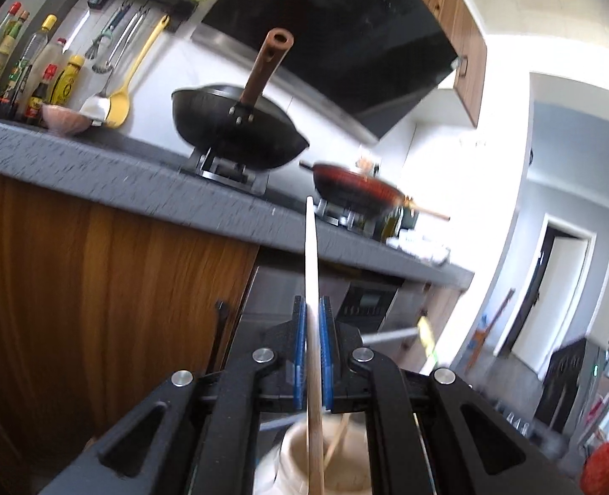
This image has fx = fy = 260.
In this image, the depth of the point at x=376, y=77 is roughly 82 centimeters.
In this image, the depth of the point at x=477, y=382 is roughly 175 centimeters.
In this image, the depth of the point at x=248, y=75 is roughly 74 centimeters.
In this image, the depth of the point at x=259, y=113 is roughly 42 centimeters.
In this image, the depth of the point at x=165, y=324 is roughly 29 centimeters.
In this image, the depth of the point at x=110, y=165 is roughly 18 centimeters.
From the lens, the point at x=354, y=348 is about 9 centimeters away.
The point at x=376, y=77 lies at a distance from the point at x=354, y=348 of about 103 centimeters.
